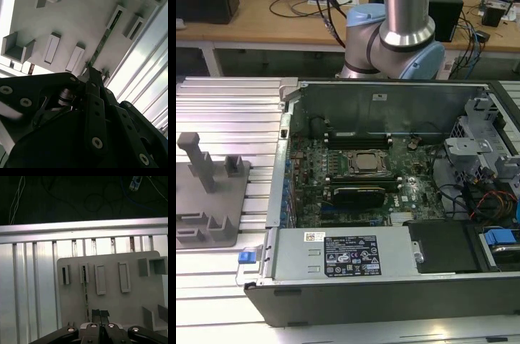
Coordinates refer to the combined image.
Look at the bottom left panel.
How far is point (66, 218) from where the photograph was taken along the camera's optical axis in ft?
3.706

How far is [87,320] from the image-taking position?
0.264 meters

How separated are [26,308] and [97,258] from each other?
0.567ft

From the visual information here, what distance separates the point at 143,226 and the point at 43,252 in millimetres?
214

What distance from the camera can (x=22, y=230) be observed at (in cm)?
28.5

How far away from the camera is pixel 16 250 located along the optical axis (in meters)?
0.288

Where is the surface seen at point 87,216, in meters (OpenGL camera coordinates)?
(0.028, 0.350, -1.128)

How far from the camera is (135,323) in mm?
265

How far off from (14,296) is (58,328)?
0.106m

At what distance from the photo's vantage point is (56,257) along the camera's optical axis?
28.5 centimetres

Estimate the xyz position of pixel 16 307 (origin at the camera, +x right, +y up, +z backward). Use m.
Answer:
(-0.134, -0.094, -0.278)

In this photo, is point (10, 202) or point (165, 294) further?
point (10, 202)

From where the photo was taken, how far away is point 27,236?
0.286 meters

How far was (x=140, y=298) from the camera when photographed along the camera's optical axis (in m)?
0.268

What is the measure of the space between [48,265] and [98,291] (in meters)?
0.113

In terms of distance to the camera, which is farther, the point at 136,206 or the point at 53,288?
the point at 136,206

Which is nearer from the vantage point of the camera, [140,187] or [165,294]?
[165,294]
